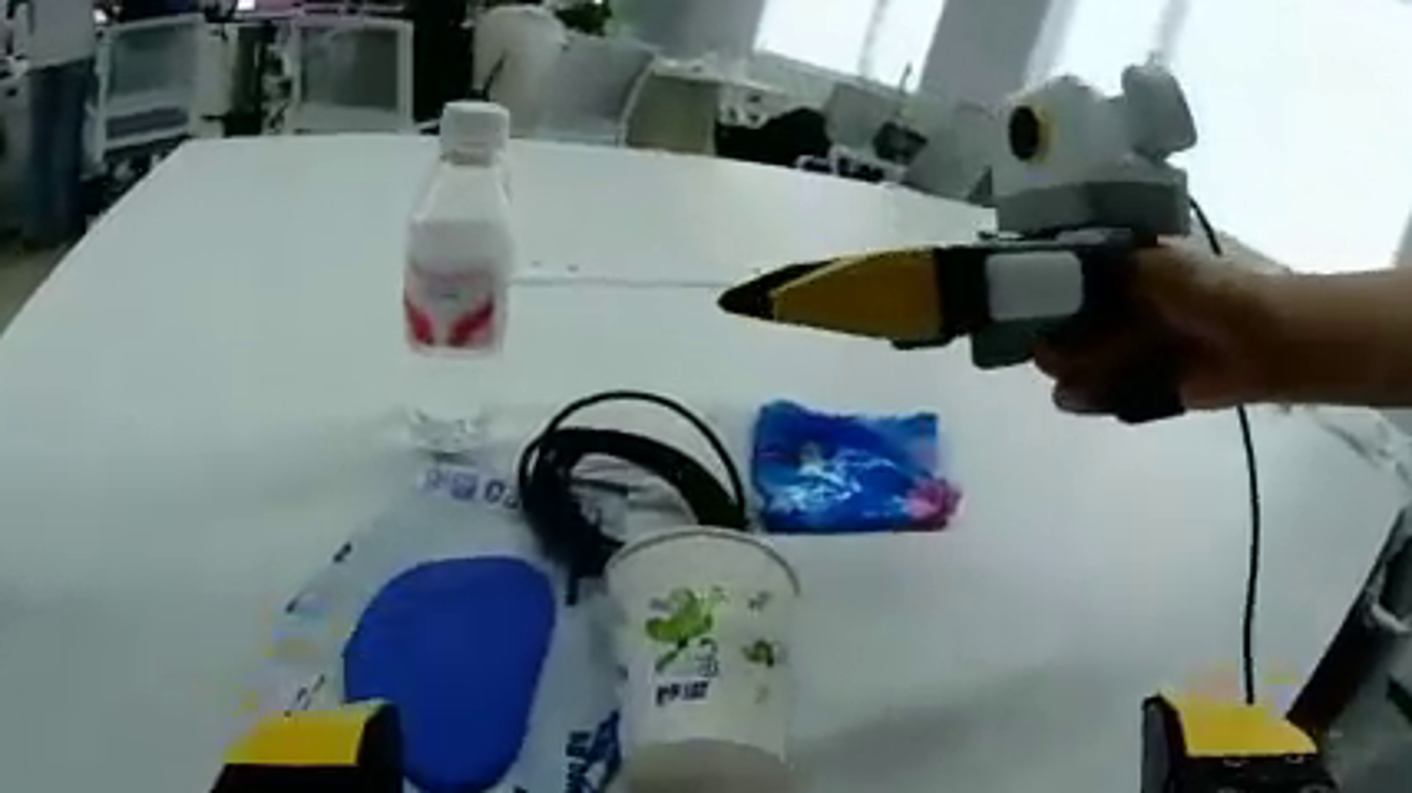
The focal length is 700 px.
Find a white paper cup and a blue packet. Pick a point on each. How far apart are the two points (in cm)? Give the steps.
White paper cup: at (706, 599), depth ≈ 22.7 cm
Blue packet: at (831, 474), depth ≈ 39.4 cm
Difference across the image ≈ 6.7 cm
Depth difference = 39.4 - 22.7 = 16.7 cm
Total distance = √(difference across the image² + depth difference²) = √(6.7² + 16.7²) = 18.0 cm
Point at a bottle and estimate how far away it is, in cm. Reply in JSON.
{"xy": [457, 269], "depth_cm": 29.4}
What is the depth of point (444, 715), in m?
0.208
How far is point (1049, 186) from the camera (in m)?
0.242
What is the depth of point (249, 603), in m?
0.226
